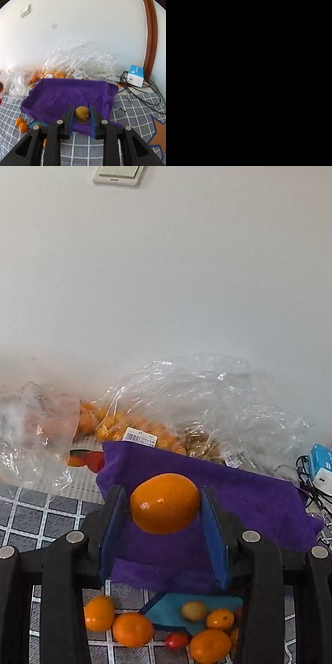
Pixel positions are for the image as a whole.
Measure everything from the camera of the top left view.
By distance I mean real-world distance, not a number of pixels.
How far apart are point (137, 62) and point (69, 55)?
1.459 feet

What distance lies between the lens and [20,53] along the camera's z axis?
0.44m

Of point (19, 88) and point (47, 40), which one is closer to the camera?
point (19, 88)

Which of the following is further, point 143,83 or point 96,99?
point 143,83

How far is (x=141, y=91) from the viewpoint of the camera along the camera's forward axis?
1.000ft

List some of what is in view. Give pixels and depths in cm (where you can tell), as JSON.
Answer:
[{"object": "orange star", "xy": [161, 135]}, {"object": "oranges", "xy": [22, 125], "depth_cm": 17.8}, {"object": "small yellow-brown fruit", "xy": [82, 114], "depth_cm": 9.7}, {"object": "blue-and-white box", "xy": [135, 76], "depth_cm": 31.7}]

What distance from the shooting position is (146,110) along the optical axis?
0.22 metres

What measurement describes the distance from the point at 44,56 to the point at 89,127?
48.4 cm

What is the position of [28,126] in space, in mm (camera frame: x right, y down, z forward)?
(-199, 155, 206)

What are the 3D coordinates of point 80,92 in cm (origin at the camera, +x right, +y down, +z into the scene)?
(-1.0, 3.9, 32.7)

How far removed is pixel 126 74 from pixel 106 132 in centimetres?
45.1

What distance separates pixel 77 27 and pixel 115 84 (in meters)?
0.36

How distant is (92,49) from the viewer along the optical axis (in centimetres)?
41.9

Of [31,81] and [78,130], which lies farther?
[31,81]

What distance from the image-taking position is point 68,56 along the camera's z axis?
1.365 ft

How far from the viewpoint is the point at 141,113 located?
8.36 inches

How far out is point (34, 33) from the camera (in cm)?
36.6

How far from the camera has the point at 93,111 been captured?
94 millimetres
